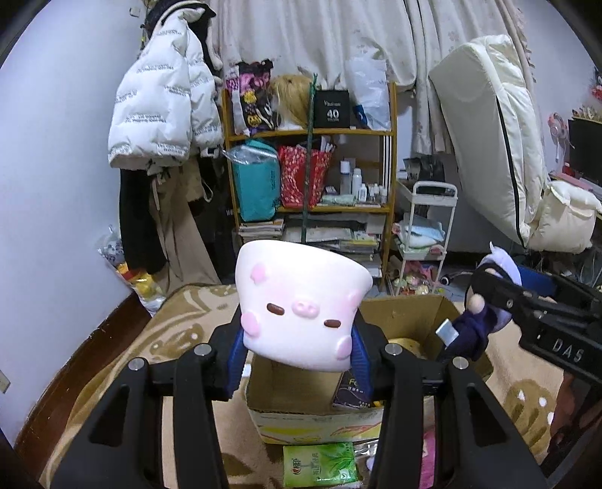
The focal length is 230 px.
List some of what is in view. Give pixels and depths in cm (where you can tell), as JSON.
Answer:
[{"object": "white pig-faced squishy toy", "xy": [301, 305], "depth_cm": 9.1}, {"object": "patterned carpet", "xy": [181, 320], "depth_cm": 41.0}, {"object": "green tissue packet", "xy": [320, 466]}, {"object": "open cardboard box", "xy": [405, 307], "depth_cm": 27.3}, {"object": "wooden shelf", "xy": [312, 132], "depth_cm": 80.3}, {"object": "white trolley", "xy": [432, 199], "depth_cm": 72.1}]

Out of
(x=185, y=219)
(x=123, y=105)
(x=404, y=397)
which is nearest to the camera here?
(x=404, y=397)

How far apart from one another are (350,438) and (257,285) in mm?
221

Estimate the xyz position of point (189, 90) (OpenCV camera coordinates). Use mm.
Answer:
(-378, -540, 611)

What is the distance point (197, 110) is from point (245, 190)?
378 mm

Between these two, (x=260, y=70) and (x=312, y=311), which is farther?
(x=260, y=70)

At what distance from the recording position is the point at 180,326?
0.389 meters

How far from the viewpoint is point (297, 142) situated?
88.9 cm

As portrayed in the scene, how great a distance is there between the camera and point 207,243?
3.528 feet

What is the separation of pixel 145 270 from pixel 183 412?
104.0cm

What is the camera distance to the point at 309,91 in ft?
2.542

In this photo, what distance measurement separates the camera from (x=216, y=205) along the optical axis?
1.060 meters

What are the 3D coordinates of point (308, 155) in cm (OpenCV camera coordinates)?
(4.2, -33.8, 82.3)

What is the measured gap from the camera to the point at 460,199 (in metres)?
1.068

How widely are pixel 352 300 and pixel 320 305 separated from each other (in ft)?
0.046

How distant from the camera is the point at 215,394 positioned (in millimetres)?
61

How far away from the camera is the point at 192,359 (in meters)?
0.067

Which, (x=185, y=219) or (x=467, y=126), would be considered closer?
(x=467, y=126)
